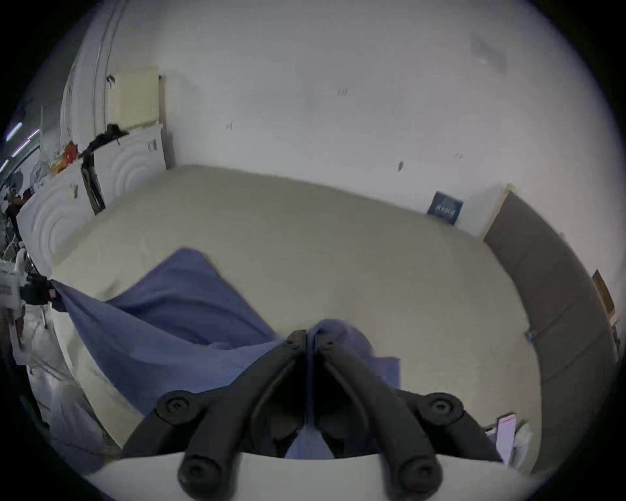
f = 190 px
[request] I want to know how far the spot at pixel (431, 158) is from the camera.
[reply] I'd estimate 68.7 centimetres.
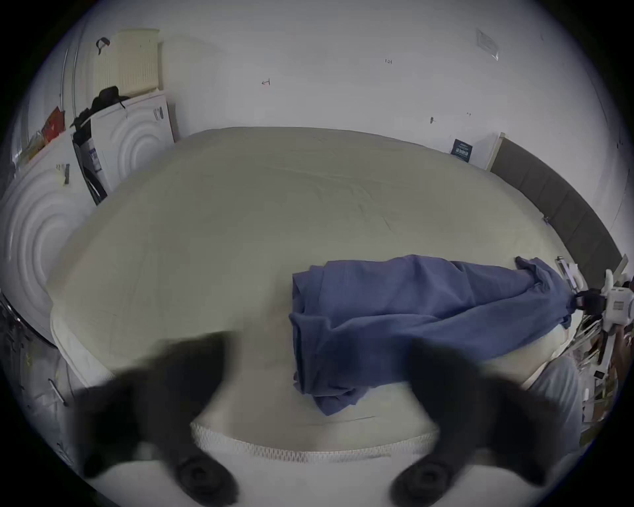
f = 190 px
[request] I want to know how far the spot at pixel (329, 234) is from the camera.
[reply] I'd estimate 26.2 centimetres.
